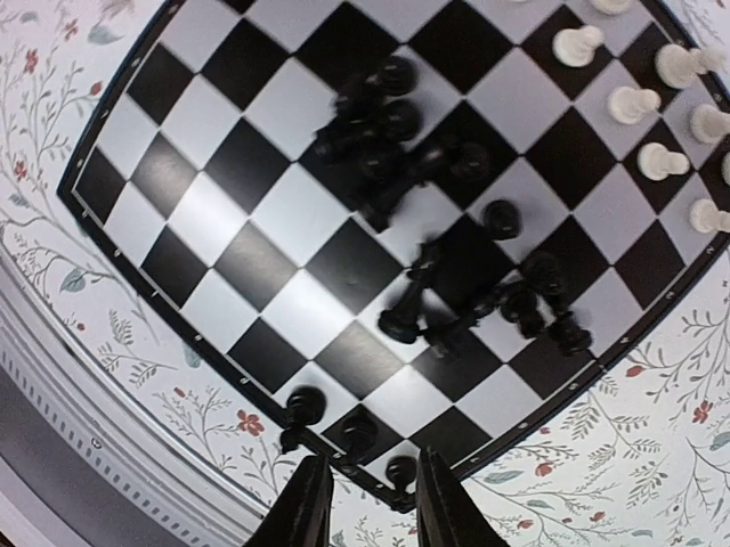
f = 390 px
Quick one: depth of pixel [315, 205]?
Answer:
approximately 15.5cm
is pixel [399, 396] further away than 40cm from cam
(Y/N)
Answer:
N
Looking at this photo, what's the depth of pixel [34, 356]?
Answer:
approximately 23.3cm
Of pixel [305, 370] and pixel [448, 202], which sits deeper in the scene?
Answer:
pixel [305, 370]
